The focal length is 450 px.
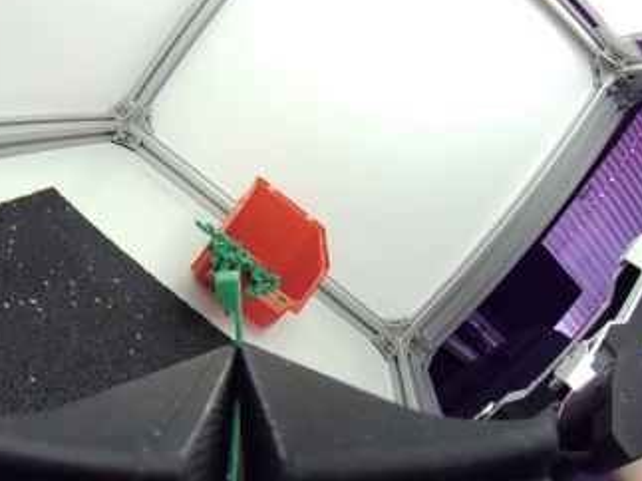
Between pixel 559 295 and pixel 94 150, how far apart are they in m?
1.98

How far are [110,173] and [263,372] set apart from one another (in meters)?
0.66

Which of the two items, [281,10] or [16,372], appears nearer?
[16,372]

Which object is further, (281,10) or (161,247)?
(281,10)

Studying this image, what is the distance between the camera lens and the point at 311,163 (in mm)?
838

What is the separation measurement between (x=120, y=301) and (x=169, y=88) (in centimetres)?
54.2

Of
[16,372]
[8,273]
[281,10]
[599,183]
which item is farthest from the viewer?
[599,183]

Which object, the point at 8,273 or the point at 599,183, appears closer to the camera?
the point at 8,273

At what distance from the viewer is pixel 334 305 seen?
0.87m

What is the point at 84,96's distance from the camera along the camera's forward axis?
2.070 feet

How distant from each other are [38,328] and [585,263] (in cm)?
304.5

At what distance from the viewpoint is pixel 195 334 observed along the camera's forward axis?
45.6 cm

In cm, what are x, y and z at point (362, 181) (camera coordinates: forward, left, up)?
(84.5, -8.0, 10.9)

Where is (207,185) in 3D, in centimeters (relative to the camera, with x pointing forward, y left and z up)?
(81.9, 21.0, 10.3)

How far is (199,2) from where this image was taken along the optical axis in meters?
0.73

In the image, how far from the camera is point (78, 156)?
0.61 meters

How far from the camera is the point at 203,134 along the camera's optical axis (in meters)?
0.82

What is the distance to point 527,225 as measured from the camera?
0.83 metres

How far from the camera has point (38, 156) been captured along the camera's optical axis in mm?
521

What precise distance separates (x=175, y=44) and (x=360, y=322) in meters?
0.64

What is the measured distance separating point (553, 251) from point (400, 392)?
2315 mm

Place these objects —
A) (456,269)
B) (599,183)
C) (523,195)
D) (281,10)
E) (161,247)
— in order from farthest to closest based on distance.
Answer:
(599,183) > (456,269) > (523,195) > (281,10) > (161,247)

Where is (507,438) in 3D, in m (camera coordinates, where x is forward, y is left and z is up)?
(0.043, -0.021, -0.021)
